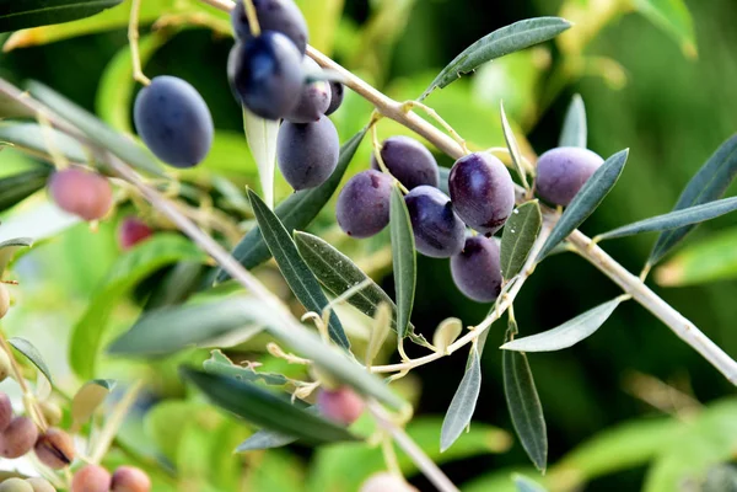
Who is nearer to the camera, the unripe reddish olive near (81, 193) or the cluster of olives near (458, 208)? The unripe reddish olive
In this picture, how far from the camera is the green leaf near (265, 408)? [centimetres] Approximately 29.9 cm
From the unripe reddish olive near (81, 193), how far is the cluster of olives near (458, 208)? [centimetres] Approximately 11.9 cm
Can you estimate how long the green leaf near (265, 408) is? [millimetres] Approximately 44 mm
